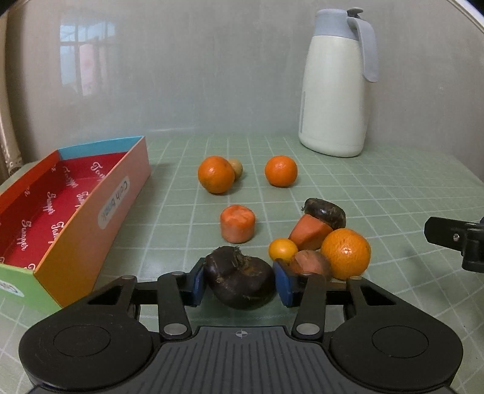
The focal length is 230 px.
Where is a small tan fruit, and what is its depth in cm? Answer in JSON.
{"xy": [237, 171], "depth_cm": 27.1}
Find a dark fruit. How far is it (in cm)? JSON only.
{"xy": [241, 281], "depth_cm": 12.0}
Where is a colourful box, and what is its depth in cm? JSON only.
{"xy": [63, 214], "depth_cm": 21.3}
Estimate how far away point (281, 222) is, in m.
0.21
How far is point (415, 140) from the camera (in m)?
0.46
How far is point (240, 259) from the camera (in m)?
0.13
